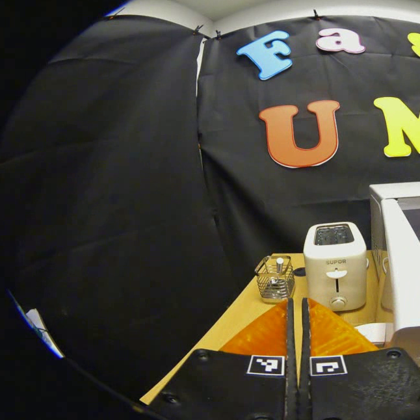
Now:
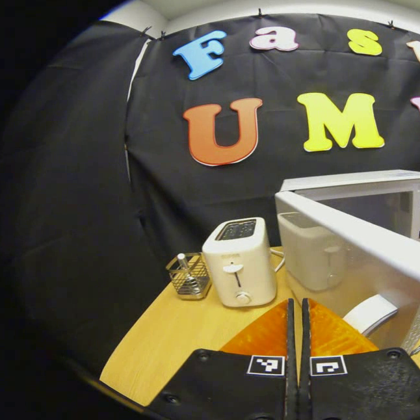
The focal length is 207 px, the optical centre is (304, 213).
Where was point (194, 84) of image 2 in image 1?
[266, 85]
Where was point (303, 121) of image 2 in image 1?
[382, 126]
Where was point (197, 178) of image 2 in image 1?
[276, 179]
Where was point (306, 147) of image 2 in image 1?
[386, 152]
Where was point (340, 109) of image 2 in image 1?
[415, 114]
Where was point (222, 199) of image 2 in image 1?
[303, 201]
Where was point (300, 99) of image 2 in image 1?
[376, 103]
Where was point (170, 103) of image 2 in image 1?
[243, 103]
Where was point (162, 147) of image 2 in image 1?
[238, 147]
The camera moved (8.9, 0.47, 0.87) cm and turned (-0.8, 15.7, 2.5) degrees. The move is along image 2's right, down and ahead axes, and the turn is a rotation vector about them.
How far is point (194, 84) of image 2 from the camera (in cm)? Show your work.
Same point in image 1: (266, 85)
Lens distortion: too large to triangulate
Depth by eye ~ 60.6 cm
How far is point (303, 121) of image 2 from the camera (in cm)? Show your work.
Same point in image 1: (382, 126)
Lens distortion: too large to triangulate
Depth by eye ~ 72.6 cm
